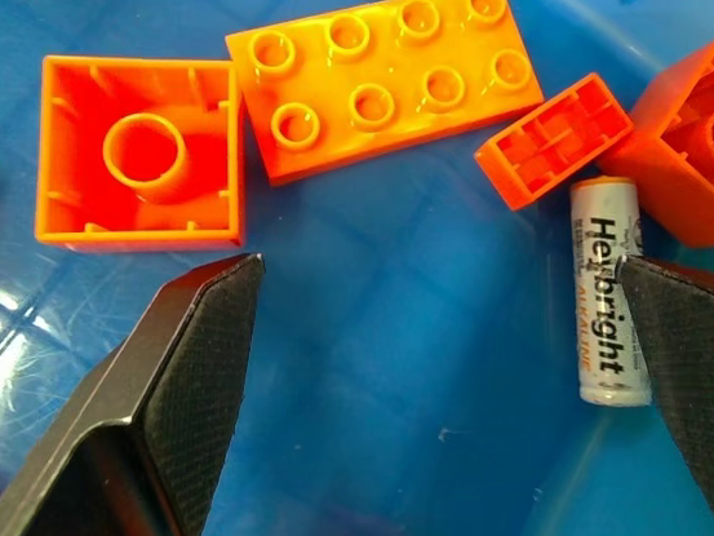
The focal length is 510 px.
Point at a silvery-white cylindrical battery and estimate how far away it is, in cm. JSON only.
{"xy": [603, 291], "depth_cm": 11.0}
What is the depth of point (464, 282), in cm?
11.9
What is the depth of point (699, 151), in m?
0.108
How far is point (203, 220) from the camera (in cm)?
10.6
